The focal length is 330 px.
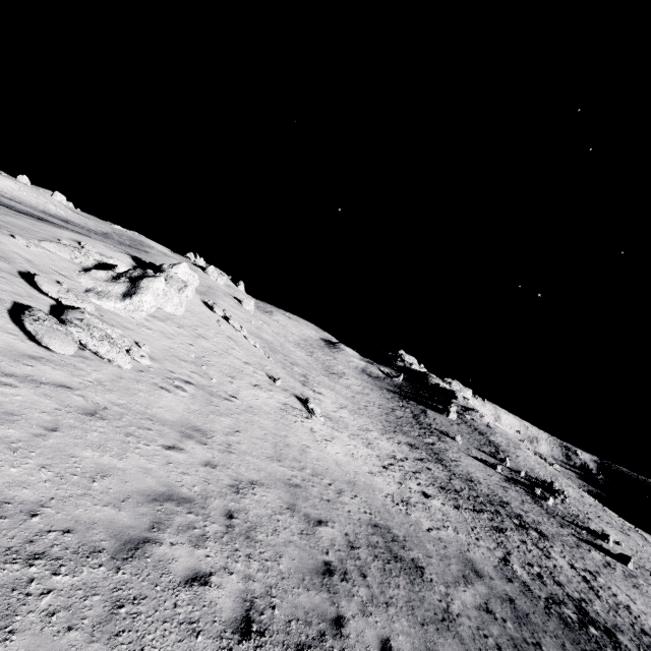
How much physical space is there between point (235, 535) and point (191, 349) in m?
12.9

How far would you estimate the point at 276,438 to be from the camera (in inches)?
600

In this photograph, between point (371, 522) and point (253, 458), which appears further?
point (371, 522)

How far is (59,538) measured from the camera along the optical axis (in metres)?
4.57

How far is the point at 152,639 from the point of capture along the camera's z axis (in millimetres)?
4043

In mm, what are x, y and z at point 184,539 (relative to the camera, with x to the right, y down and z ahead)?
(-2599, 3949, 6004)

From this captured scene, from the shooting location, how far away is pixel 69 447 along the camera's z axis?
6.37 m

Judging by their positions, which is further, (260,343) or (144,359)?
(260,343)

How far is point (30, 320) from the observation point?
893cm

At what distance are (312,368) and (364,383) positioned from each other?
853 inches

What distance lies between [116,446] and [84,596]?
3.77 m

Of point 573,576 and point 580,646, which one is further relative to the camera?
point 573,576

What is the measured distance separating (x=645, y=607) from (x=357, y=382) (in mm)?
52034

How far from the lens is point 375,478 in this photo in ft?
63.9

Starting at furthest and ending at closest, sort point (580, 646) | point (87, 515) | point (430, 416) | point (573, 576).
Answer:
point (430, 416), point (573, 576), point (580, 646), point (87, 515)

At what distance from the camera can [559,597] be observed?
1638 centimetres

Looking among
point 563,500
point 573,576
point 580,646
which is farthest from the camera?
point 563,500

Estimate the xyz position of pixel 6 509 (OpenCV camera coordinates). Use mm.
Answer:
(-4439, 2556, 4531)

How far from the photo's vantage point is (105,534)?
5.08 m

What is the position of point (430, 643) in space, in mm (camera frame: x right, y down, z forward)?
(2425, 7320, 7496)

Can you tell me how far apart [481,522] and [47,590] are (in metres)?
25.8

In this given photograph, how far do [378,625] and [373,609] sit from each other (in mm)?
455

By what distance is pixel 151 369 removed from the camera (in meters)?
12.6
